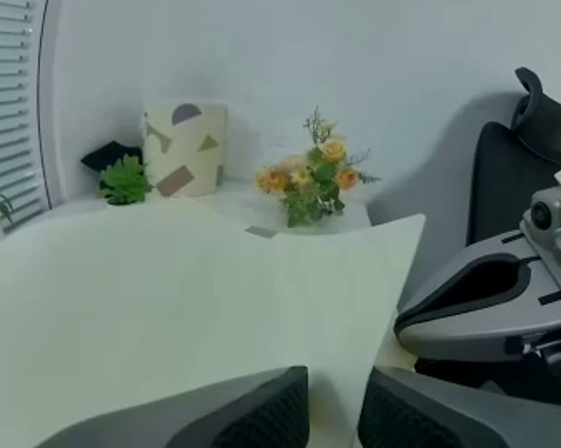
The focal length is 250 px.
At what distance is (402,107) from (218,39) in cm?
44.4

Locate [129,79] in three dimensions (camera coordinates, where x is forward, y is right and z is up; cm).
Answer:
(53.2, -36.6, 33.8)

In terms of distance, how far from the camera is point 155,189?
0.506 meters

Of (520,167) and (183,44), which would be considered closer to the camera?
(520,167)

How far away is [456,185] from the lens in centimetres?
53.4

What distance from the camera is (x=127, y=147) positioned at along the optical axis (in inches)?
21.66

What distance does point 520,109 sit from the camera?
0.344 m

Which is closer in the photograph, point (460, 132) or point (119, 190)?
point (119, 190)

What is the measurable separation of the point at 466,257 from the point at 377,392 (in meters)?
0.125

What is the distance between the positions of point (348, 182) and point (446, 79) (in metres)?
0.377

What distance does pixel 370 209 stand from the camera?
23.96 inches

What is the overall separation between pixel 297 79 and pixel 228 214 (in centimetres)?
33.6

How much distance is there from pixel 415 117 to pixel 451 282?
505 millimetres

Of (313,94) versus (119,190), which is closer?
(119,190)

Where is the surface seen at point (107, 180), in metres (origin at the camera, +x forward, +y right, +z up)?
(0.342, -0.251, 0.064)

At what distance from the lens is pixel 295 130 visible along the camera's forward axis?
1.888ft

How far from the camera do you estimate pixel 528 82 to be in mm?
297

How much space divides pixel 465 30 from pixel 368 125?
1.072ft

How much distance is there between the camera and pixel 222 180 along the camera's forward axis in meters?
0.583

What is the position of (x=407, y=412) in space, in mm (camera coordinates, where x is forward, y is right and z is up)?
(56, 35, -56)

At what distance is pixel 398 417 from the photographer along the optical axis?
6.0 centimetres
